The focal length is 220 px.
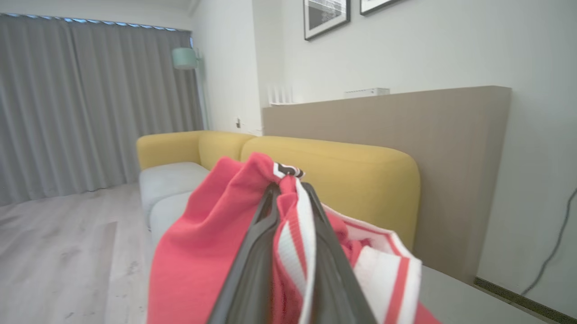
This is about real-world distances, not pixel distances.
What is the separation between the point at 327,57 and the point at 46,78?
3192 millimetres

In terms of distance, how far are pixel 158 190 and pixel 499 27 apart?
201.8 cm

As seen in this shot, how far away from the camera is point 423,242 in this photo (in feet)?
3.034

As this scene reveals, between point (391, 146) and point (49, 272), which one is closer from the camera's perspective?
point (391, 146)

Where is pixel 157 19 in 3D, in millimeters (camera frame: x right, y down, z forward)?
(-1743, -2041, 2848)

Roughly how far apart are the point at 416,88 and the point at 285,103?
1.149 m

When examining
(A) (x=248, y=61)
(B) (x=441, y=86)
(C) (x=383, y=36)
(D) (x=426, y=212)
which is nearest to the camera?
(D) (x=426, y=212)

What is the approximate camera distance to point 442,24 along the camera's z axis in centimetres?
95.7

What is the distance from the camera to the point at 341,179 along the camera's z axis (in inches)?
32.80

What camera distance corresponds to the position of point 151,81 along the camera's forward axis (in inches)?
118.54

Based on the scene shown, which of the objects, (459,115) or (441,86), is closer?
(459,115)

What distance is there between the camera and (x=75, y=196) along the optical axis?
2.548 m

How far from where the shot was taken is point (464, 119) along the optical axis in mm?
737

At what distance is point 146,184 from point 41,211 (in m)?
1.472

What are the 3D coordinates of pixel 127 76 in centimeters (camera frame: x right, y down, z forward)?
(-212.7, -127.1, 284.1)

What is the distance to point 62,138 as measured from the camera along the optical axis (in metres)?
2.540

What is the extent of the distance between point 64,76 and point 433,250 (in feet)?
12.739

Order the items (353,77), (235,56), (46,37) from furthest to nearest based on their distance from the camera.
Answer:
(46,37)
(235,56)
(353,77)

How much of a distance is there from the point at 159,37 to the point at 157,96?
2.633 ft

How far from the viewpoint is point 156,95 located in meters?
3.075

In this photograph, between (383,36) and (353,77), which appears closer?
(383,36)

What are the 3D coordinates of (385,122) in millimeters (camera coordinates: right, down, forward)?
(435, -224, 980)

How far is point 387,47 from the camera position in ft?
3.892
